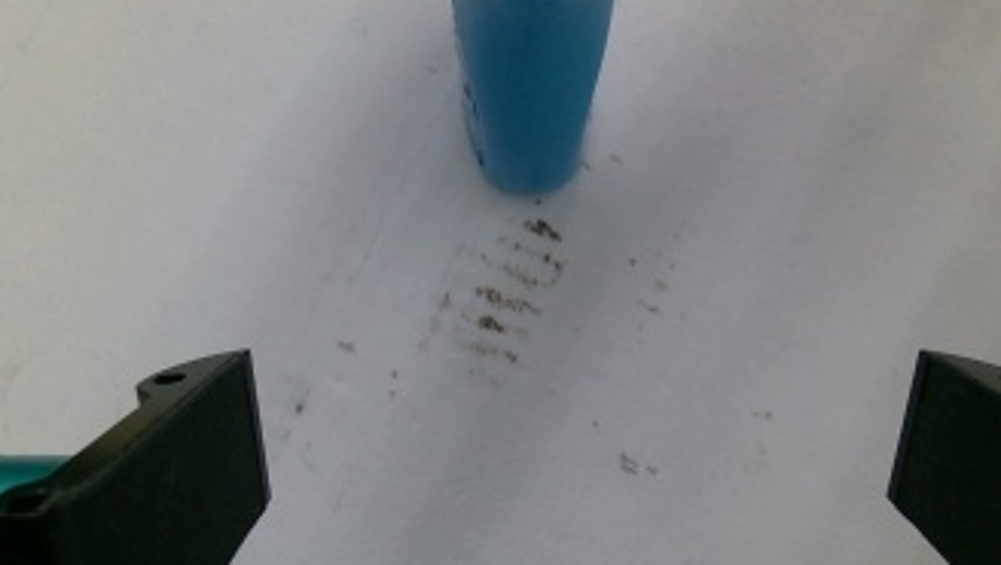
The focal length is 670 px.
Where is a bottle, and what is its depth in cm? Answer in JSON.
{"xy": [529, 35], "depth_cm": 17.4}
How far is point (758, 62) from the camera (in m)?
0.28
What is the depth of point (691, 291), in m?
0.28
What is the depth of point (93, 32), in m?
0.29
